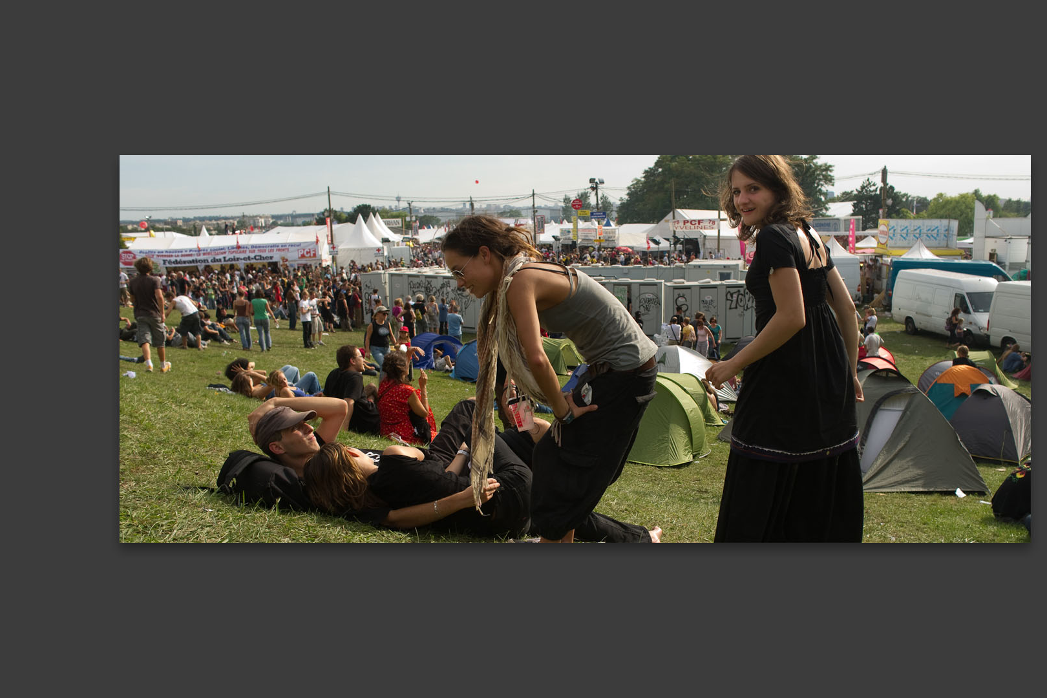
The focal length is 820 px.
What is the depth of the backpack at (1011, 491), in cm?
543.8
